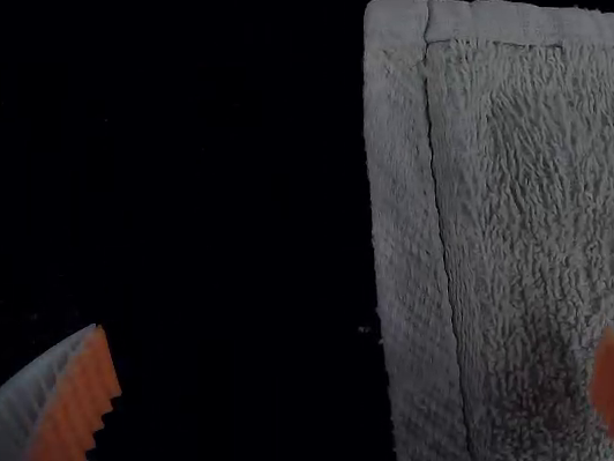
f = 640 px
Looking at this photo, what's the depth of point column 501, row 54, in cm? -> 12.9 cm
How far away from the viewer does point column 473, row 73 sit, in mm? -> 128 mm
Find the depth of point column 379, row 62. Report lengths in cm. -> 13.0 cm
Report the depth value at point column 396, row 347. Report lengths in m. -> 0.119 m
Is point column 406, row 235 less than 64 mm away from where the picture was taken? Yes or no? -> no
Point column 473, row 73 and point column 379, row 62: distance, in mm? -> 20 mm
